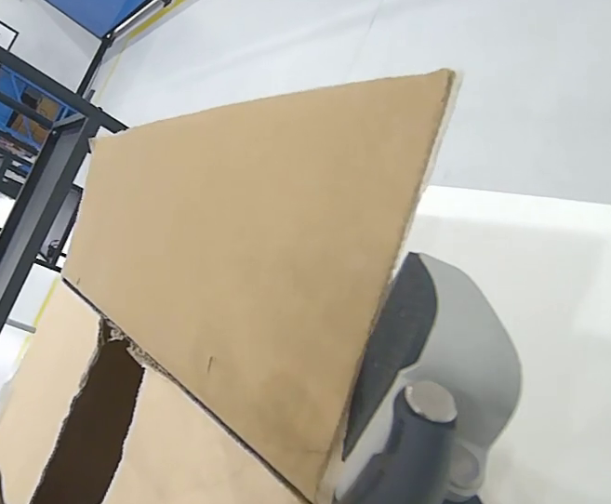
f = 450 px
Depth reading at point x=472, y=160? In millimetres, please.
1164
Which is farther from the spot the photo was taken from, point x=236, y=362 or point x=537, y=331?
point x=537, y=331
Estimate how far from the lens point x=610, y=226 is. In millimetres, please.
267
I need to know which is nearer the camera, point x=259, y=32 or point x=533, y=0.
point x=533, y=0
